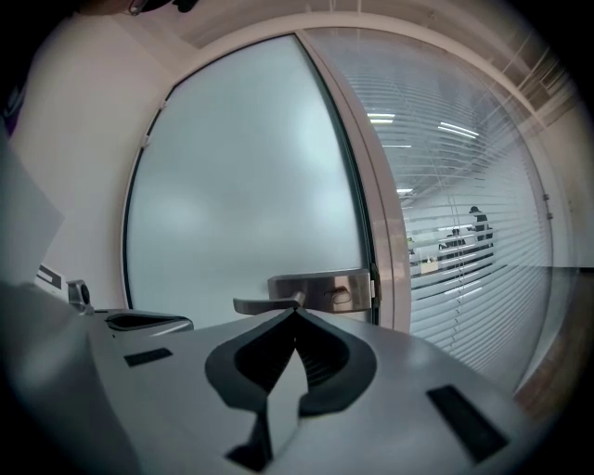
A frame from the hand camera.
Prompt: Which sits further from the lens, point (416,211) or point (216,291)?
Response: point (216,291)

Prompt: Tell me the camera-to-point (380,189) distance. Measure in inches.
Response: 8.2

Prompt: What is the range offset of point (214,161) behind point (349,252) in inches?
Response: 2.4

